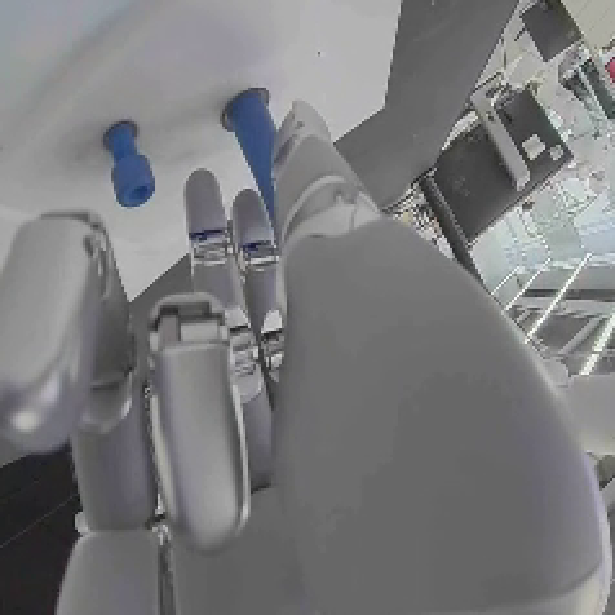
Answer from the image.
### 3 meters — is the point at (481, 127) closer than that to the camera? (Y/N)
Y

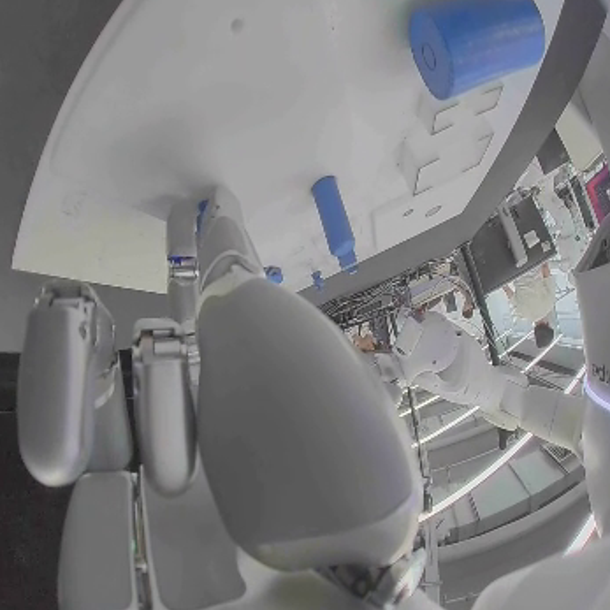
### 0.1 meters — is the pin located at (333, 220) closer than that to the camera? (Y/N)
N

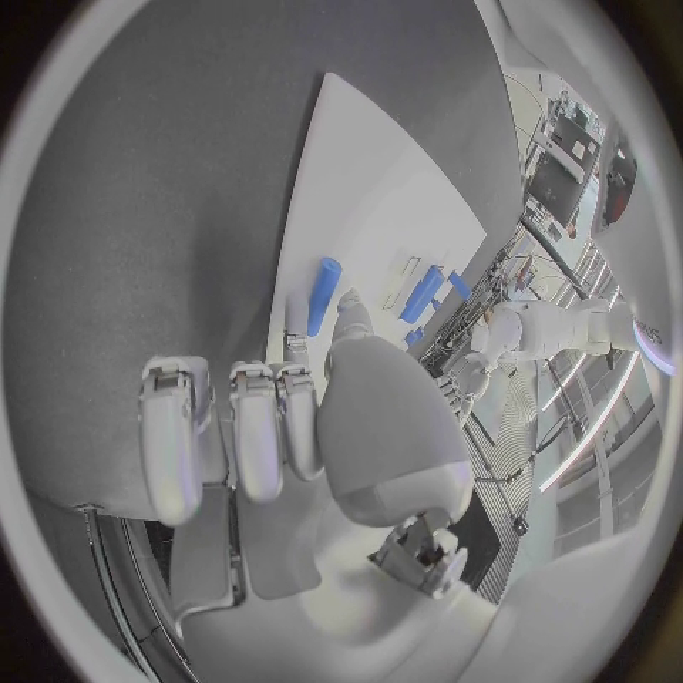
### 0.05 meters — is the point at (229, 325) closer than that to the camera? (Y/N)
N

